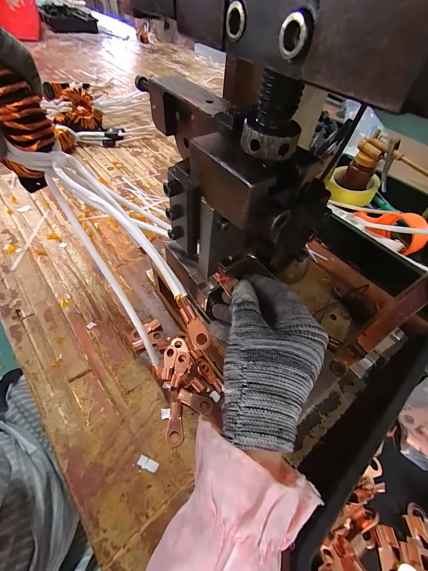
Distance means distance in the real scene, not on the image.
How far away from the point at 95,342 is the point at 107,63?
1.288 meters

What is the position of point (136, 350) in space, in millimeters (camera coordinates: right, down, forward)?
(-101, 85, 315)

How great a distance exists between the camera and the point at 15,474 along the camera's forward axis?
27.8cm

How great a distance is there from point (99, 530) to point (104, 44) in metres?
1.679

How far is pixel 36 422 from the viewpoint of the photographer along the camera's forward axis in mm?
347

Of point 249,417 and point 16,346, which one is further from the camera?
point 16,346

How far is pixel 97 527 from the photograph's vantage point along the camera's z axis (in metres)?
0.216

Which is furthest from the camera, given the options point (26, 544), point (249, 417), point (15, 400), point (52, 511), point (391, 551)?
point (15, 400)

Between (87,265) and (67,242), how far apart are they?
0.066 m

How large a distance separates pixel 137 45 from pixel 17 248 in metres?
1.415

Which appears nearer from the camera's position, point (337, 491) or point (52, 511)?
point (337, 491)

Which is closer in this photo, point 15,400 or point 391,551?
point 391,551

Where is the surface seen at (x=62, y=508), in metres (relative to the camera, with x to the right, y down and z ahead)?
(-0.187, 0.276, 0.298)

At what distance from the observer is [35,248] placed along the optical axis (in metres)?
0.403

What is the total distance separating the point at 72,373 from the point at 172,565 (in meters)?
0.233

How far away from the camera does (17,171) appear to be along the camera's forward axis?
0.785ft

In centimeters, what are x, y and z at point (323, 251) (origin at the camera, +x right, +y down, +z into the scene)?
(20.7, -6.4, 45.5)

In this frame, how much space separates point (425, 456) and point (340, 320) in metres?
0.167

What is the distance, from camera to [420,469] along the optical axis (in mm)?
258

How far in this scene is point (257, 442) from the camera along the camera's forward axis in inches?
5.15

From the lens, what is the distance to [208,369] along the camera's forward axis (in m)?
0.307

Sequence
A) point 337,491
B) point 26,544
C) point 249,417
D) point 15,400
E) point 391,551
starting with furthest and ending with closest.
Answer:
point 15,400 → point 26,544 → point 391,551 → point 337,491 → point 249,417

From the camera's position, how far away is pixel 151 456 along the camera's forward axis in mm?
250
